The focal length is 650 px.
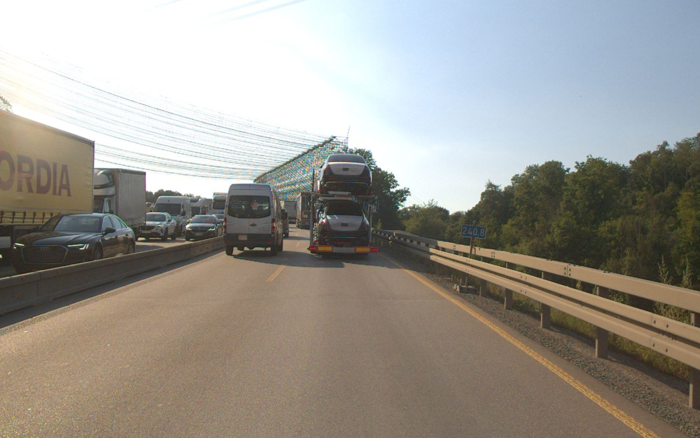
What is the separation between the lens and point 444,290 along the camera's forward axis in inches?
539

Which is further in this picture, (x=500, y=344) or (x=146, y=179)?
(x=146, y=179)

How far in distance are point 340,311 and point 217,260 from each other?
12.6 m

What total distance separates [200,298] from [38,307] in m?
2.65

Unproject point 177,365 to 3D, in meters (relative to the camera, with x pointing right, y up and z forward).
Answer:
(-1.72, -1.39, 6.55)

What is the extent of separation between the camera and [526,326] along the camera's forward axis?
928 centimetres

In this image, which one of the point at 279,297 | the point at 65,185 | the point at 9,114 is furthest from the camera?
the point at 65,185

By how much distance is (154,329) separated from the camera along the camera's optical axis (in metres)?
8.60

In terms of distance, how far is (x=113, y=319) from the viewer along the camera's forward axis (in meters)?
9.51

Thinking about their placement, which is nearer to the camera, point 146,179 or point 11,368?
point 11,368

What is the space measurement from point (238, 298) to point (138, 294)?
2000mm

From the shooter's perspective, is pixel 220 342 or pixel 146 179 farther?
pixel 146 179

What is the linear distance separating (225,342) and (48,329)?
2.53 metres

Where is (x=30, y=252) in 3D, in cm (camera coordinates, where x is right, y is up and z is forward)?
(-753, -76, 1545)

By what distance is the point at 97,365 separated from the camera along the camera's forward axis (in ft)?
21.5

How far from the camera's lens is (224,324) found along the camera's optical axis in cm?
914

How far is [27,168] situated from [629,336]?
1745cm

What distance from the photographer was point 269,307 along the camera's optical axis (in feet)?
35.5

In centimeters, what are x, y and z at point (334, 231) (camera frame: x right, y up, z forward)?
(-53, -44, 2302)

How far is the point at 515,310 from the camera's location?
11.4 metres

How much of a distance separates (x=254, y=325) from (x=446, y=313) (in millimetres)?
3113

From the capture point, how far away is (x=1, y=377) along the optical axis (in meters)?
6.17

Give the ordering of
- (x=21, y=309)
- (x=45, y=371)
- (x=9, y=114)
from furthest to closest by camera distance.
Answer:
(x=9, y=114) → (x=21, y=309) → (x=45, y=371)
